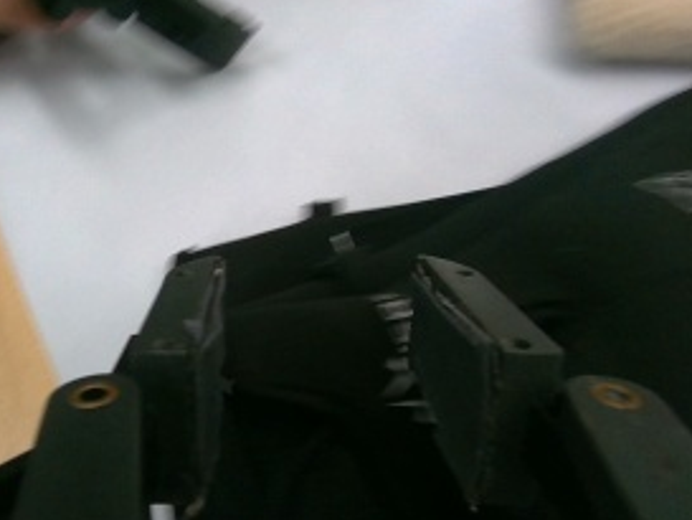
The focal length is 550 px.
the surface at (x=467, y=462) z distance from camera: 8.0 cm.
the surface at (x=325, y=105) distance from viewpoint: 20.1 cm.
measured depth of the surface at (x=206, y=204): 18.1 cm.
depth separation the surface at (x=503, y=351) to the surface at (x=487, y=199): 10.0 cm.
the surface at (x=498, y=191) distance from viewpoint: 17.5 cm.
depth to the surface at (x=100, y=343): 15.6 cm.
